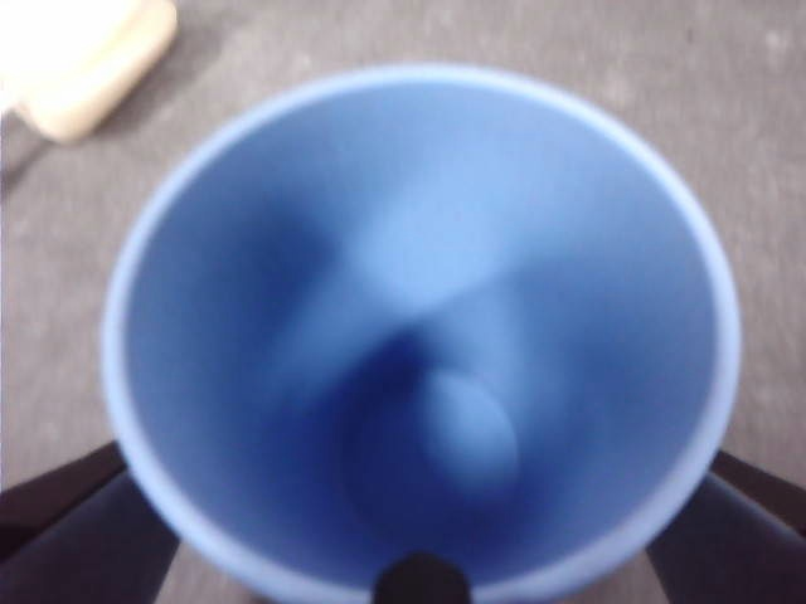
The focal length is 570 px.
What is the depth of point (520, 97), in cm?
8.7
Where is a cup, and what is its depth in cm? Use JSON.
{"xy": [423, 311], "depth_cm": 13.2}
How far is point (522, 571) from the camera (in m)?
0.061
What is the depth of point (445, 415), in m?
0.147
